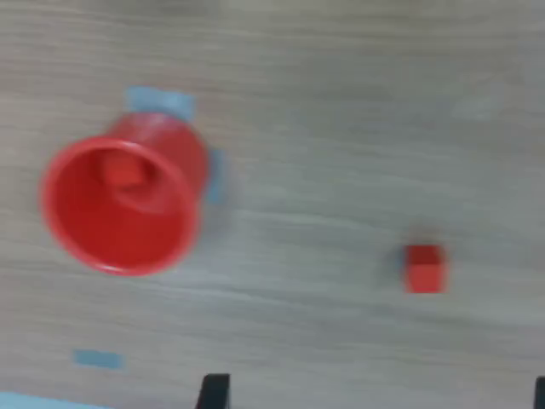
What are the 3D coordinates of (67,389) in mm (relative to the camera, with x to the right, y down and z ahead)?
(-197, 177, 507)

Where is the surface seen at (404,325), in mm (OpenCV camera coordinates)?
(109, 98, 429)

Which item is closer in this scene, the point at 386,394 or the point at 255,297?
the point at 255,297

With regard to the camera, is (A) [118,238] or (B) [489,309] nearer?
(A) [118,238]

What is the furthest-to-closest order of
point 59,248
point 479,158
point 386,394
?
point 386,394
point 59,248
point 479,158

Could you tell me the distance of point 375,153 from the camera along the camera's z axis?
0.357m

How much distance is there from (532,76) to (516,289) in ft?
0.543

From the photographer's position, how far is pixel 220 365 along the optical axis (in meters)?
0.472

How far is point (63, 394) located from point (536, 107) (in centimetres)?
47.8

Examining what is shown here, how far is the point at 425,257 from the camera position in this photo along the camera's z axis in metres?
0.375

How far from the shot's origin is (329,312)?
43.0cm

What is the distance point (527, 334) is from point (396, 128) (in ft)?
0.690

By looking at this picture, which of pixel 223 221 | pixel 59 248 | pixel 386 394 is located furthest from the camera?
pixel 386 394

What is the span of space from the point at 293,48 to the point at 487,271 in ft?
0.725

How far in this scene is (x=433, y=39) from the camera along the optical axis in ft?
1.041

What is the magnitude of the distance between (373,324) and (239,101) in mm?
215

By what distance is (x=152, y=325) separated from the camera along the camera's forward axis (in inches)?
17.93

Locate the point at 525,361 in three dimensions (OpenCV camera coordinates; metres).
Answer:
(0.210, 0.129, 0.435)

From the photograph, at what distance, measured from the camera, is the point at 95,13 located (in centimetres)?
32.8

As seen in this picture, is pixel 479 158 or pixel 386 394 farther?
pixel 386 394

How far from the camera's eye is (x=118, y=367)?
48.6 cm

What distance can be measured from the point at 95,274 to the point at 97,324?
55 millimetres

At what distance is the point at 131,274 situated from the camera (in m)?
0.332
